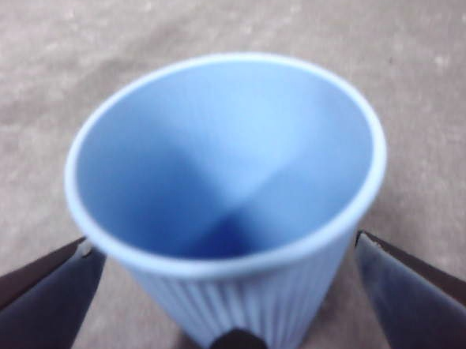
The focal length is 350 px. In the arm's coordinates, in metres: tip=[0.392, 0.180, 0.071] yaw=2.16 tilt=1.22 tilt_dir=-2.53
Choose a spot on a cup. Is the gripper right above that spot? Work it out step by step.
Cup: at (225, 176)
Spot straight below the gripper: (239, 308)
Error right in the picture ≈ -0.002 m
Error up in the picture ≈ 0.027 m
Picture right, in the arm's axes = (cos(yaw), sin(yaw)) = (cos(2.16), sin(2.16)) = (-0.556, 0.831)
Picture up, in the arm's axes = (-sin(yaw), cos(yaw)) = (-0.831, -0.556)
Move = error right × picture right + error up × picture up = -0.002 × (-0.556, 0.831) + 0.027 × (-0.831, -0.556) = (-0.021, -0.017) m
New position = tip + move = (0.392, 0.180) + (-0.021, -0.017) = (0.371, 0.163) m
Distance to move = √((-0.021)² + (-0.017)²) = 0.027 m
Lined up (within 0.02 m)? 0.027 ≥ 0.02, so no
